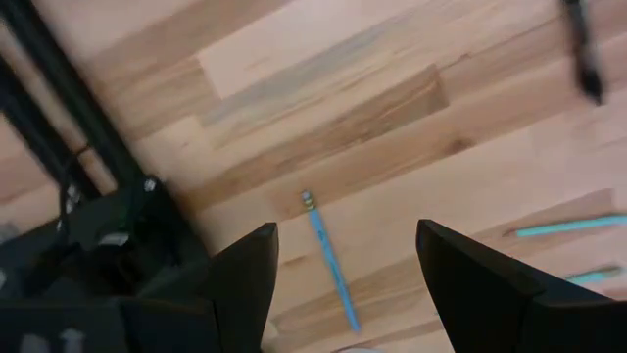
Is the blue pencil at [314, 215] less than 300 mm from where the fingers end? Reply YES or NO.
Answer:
YES.
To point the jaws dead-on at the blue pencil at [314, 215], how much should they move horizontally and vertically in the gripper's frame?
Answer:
Left: 13 mm, down: 87 mm.
